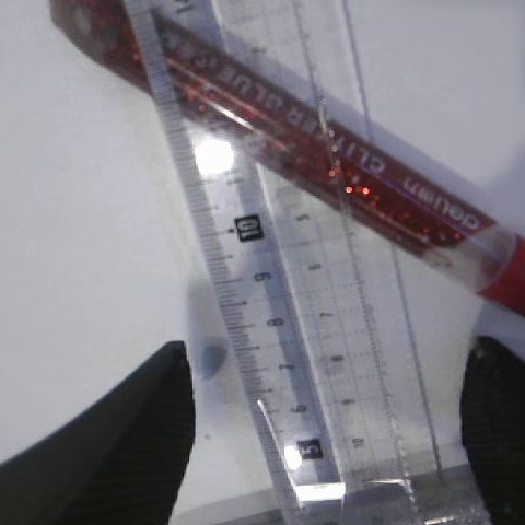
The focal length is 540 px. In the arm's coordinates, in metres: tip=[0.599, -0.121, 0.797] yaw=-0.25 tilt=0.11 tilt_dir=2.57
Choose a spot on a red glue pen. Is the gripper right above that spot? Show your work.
Red glue pen: at (223, 95)
Spot straight below the gripper: (326, 354)
Offset right in the image ~ -0.018 m
Offset up in the image ~ 0.057 m
Image right, in the arm's axes = (cos(yaw), sin(yaw)) = (cos(-0.25), sin(-0.25)) = (0.969, -0.247)
Image up, in the arm's axes = (-sin(yaw), cos(yaw)) = (0.247, 0.969)
Move = offset right * image right + offset up * image up = -0.018 * (0.969, -0.247) + 0.057 * (0.247, 0.969) = (-0.003, 0.060) m
New position = tip + move = (0.599, -0.121) + (-0.003, 0.060) = (0.596, -0.061) m
Length of the move = sqrt((-0.003)**2 + 0.060**2) = 0.060 m
Lined up (within 0.02 m)? 0.060 >= 0.02, so no
